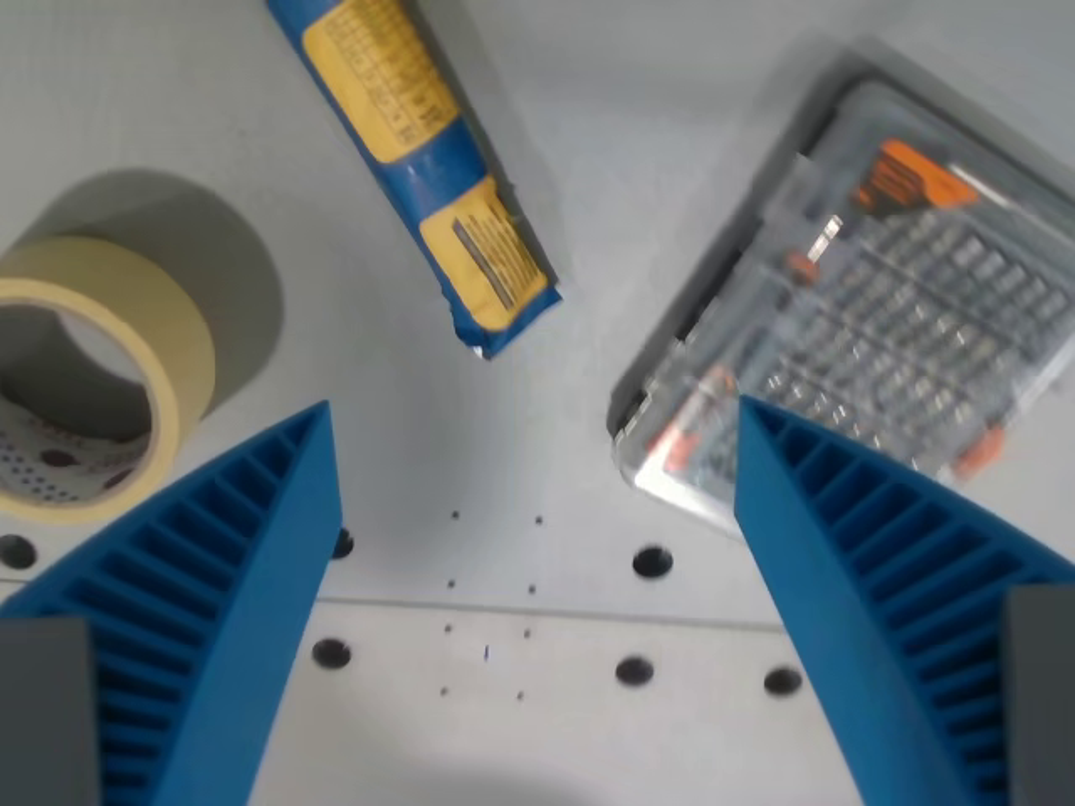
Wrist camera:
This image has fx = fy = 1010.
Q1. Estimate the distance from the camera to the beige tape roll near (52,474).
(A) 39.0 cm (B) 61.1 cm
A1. A

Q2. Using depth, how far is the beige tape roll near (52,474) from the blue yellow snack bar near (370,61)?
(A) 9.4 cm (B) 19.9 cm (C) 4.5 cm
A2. B

